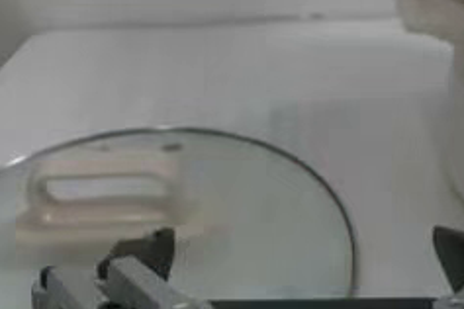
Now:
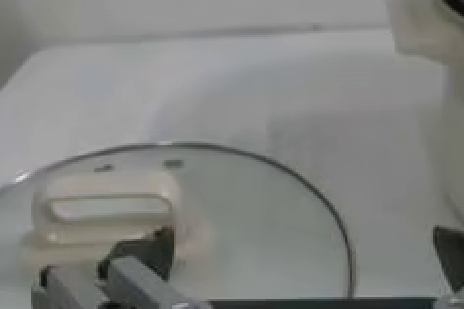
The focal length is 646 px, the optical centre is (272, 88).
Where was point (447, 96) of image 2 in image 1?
[452, 79]
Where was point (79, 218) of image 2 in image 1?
[74, 199]
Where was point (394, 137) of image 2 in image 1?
[396, 124]
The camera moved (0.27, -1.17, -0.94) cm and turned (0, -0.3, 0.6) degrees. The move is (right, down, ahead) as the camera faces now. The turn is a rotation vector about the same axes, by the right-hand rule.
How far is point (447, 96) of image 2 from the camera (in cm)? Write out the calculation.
Same point in image 1: (452, 79)
Lens distortion: small
Corrected for the turn = (452, 79) rotated by (0, 0.3, -0.6) degrees = (456, 77)
Shift in y = 77 - 96 = -19 px
Pixels from centre = 77 - 88 = -11 px
Depth = (focal length * move down - pixels from centre * move ahead) / shift = (646 * (-1.17) - (-11) * (-0.94)) / (-19) = (-755.82 - 10.34) / (-19) = -766.16 / (-19) = 40.3 cm
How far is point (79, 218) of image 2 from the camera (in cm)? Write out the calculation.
Same point in image 1: (74, 199)
Lens distortion: small
Corrected for the turn = (74, 199) rotated by (0, 0.3, -0.6) degrees = (79, 201)
Shift in y = 201 - 218 = -17 px
Pixels from centre = 201 - 88 = 113 px
Depth = (focal length * move down - pixels from centre * move ahead) / shift = (646 * (-1.17) - 113 * (-0.94)) / (-17) = (-755.82 - (-106.22)) / (-17) = -649.6 / (-17) = 38.2 cm
